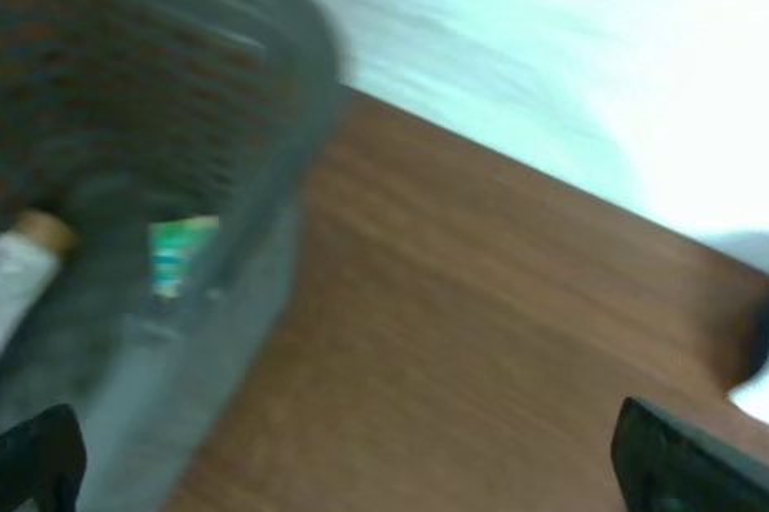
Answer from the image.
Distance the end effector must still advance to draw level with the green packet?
Around 34.0 cm.

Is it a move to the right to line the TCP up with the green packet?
No.

